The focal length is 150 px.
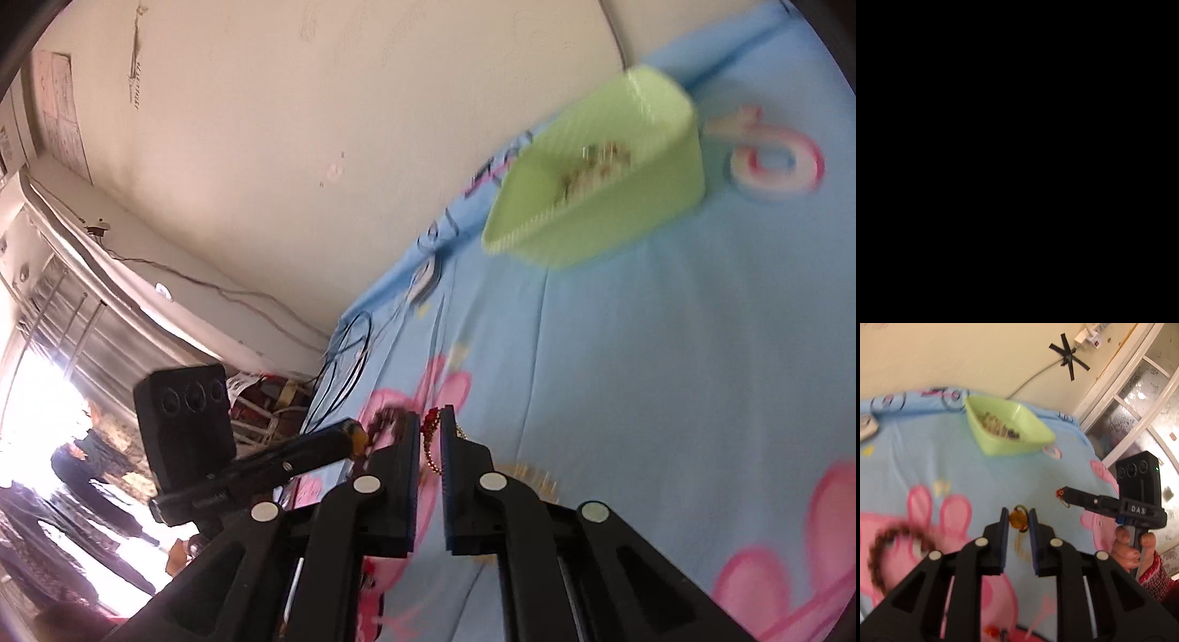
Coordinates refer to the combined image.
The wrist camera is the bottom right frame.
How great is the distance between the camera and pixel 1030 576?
0.554ft

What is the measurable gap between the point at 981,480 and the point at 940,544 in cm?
11.5

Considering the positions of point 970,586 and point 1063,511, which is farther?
point 1063,511

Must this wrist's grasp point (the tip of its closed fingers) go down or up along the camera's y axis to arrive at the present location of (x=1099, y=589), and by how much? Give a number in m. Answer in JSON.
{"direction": "down", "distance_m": 0.019}

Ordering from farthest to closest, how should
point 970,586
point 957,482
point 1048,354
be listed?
point 1048,354 > point 957,482 > point 970,586

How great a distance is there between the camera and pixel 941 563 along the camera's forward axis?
0.200ft

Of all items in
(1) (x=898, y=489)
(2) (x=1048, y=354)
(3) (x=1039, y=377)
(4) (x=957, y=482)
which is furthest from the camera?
(3) (x=1039, y=377)

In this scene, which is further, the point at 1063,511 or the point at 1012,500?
the point at 1063,511

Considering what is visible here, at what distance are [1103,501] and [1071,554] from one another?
0.11m

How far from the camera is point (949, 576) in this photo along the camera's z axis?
64mm

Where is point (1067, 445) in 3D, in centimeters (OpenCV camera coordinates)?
(15.2, -11.4, 45.3)

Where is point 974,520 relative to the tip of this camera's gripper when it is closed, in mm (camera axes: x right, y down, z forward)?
(-56, 17, 54)

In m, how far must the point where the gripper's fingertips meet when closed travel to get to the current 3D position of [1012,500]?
0.10

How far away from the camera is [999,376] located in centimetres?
32.0

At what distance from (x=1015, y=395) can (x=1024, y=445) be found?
9.25 inches

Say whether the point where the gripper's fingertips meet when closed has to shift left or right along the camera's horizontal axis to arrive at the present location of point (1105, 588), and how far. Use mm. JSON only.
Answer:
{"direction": "right", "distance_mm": 40}

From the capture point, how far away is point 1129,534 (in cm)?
16.4

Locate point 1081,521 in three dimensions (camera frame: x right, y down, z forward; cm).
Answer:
(12.0, 7.7, 27.2)

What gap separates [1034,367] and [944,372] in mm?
244

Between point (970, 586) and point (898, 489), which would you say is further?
point (898, 489)

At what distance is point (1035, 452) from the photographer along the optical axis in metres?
0.33

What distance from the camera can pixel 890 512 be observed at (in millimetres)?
132

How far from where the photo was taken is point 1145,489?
157 millimetres

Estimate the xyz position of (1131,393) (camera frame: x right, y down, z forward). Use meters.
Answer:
(0.491, -0.384, 0.434)

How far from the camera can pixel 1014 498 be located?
0.24 m

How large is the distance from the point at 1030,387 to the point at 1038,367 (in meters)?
0.07

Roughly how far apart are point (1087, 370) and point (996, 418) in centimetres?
41.8
